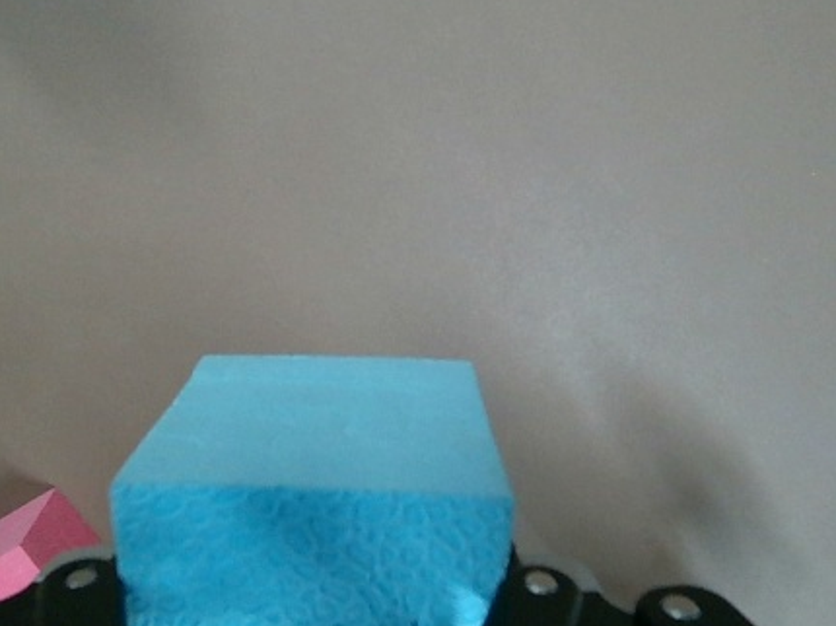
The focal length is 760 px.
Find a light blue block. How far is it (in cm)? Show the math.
Position in the image: (313, 514)
Edge pixels: (115, 532), (510, 532)
Span in the image = 510 - 115 = 395 px
Real span: about 5.6 cm
Depth = focal length * real span / span in the image = 760 * 5.6 / 395 = 10.8 cm
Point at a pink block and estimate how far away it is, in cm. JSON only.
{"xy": [10, 553], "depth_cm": 41.5}
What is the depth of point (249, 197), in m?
0.43
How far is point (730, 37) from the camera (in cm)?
43.0
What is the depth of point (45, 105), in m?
0.41
